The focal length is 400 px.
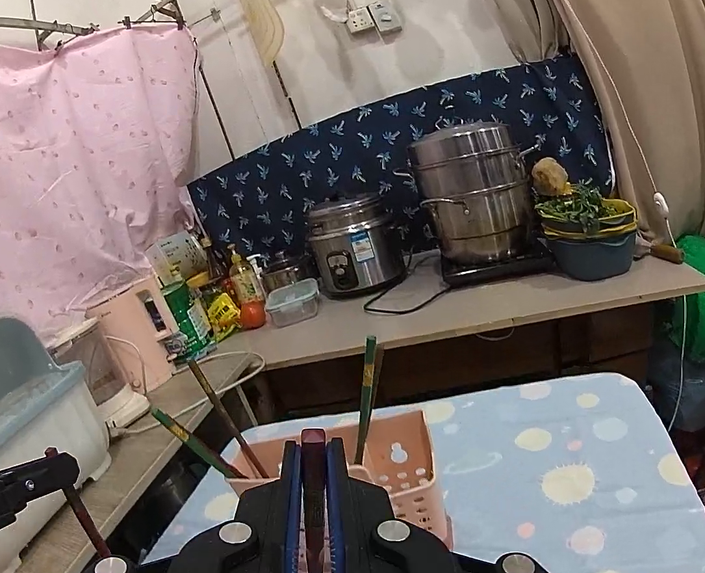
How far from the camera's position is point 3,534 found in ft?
1.00

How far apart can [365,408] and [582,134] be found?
1.12 metres

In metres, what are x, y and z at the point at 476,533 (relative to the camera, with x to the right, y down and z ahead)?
(0.132, 0.240, 0.335)

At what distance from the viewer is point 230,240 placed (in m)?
1.47

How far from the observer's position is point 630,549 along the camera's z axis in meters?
0.24

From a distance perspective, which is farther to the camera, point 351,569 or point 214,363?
point 214,363

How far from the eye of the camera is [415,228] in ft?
4.40

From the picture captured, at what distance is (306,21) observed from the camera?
1236 mm

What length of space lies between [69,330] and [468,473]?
0.78m

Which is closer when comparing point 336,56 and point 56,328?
point 56,328

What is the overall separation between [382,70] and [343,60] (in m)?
0.14

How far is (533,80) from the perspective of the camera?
1.05 m

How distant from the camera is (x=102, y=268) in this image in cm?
95.7

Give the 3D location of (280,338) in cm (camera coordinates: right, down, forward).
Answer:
(-18.0, 12.9, 99.2)

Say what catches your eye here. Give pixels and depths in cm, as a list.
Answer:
- pink perforated basket (403, 464): 35.6 cm

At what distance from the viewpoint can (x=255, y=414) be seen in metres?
0.96

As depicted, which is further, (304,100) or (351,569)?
(304,100)

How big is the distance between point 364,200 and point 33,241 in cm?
85.9
